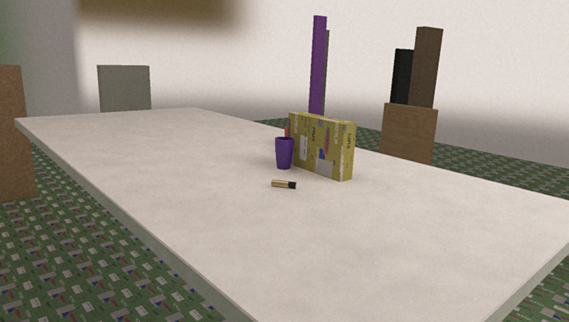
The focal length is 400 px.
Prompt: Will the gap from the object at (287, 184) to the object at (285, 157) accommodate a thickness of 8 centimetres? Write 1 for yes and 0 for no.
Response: 1

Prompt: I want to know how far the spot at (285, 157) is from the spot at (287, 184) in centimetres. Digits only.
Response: 13

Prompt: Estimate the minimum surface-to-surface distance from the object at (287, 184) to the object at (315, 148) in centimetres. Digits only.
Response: 10

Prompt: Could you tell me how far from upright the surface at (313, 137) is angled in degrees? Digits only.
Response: 0

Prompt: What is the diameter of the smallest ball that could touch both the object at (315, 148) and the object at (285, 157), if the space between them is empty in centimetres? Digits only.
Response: 1

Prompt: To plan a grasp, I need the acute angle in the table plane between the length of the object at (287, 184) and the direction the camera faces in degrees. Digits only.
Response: 78

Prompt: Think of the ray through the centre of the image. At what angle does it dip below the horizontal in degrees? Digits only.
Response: 15

